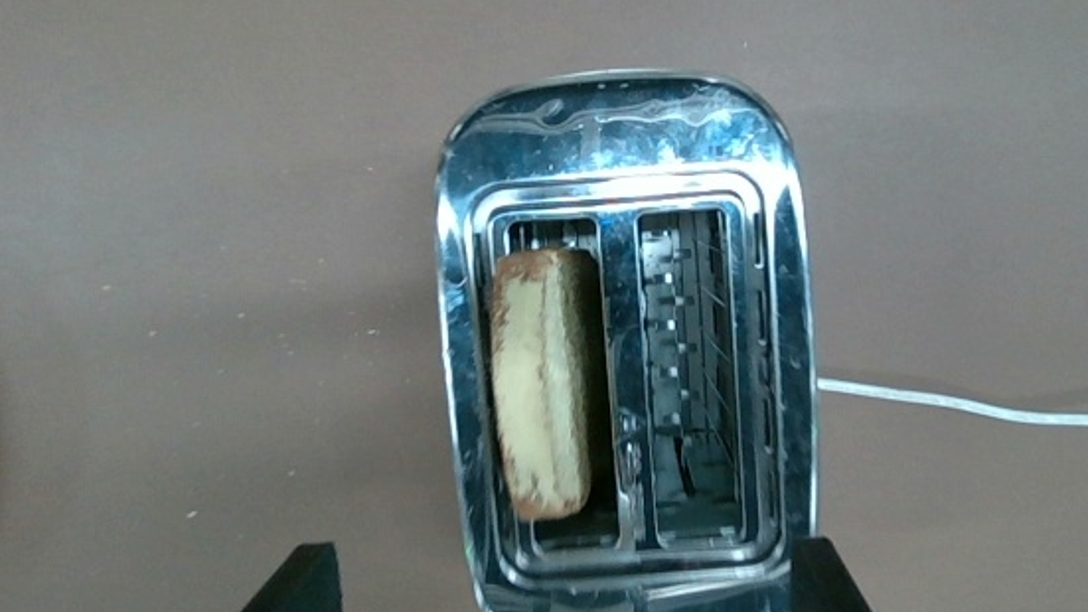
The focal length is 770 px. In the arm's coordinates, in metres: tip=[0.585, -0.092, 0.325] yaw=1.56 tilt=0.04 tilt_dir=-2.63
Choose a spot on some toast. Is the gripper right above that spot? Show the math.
Toast: at (547, 383)
Where the gripper would land: (596, 387)
Error right in the image ≈ -0.016 m
Error up in the image ≈ 0.012 m
Image right, in the arm's axes = (cos(yaw), sin(yaw)) = (cos(1.56), sin(1.56)) = (0.011, 1.000)
Image up, in the arm's axes = (-sin(yaw), cos(yaw)) = (-1.000, 0.011)
Move = error right × image right + error up × image up = -0.016 × (0.011, 1.000) + 0.012 × (-1.000, 0.011) = (-0.012, -0.016) m
Goal = tip + move = (0.585, -0.092) + (-0.012, -0.016) = (0.573, -0.108) m
Distance to move = √((-0.012)² + (-0.016)²) = 0.02000 m
Lined up (within 0.02 m)? 0.02000 ≥ 0.02, so no
